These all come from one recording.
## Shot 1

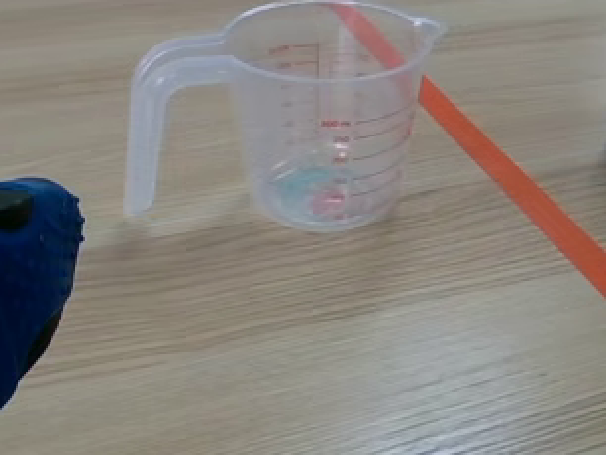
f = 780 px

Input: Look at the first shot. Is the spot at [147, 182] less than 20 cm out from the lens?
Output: nope
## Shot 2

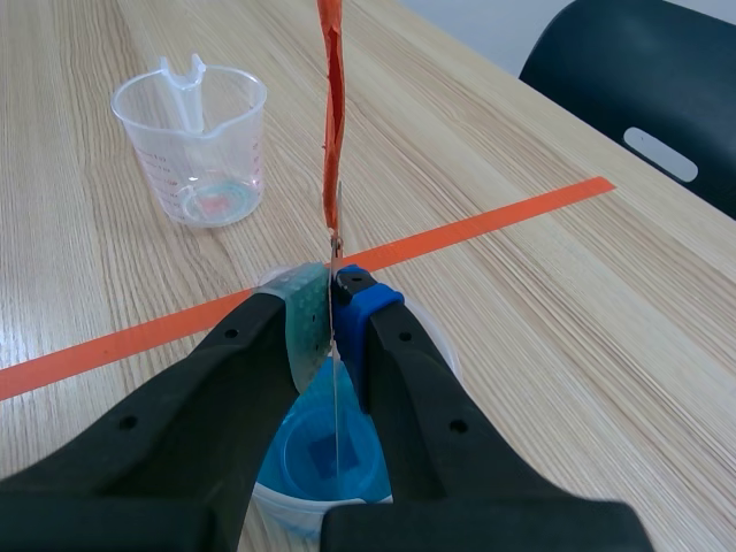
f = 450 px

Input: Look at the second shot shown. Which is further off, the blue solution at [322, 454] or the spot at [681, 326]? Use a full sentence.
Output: Comparing the spot at [681, 326] and the blue solution at [322, 454], the more distant object is the spot at [681, 326].
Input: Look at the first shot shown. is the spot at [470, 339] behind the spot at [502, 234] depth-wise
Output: nope
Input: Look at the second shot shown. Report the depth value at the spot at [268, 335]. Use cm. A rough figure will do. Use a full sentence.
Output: The estimated depth of the spot at [268, 335] from the camera is 9 cm.
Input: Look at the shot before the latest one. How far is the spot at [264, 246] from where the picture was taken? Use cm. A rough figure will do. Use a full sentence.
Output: The camera's distance to the spot at [264, 246] comes out to 36 cm.
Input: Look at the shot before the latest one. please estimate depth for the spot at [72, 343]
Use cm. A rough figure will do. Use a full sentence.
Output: From where the picture was taken, the spot at [72, 343] is about 30 cm away.
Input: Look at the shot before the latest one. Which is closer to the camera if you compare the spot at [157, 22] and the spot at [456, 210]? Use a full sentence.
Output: For the spot at [157, 22] versus the spot at [456, 210], closer to the camera is the spot at [456, 210].
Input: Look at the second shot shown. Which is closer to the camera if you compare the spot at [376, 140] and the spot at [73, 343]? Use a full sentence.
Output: Of the spot at [376, 140] and the spot at [73, 343], nearest the camera position is the spot at [73, 343].
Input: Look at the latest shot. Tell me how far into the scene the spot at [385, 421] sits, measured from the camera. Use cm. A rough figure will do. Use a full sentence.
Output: The camera is separated from the spot at [385, 421] by 9 cm.
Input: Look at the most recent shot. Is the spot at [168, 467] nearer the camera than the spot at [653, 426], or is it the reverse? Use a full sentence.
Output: Weighing the spot at [168, 467] against the spot at [653, 426] for camera distance, the nearer is the spot at [168, 467].
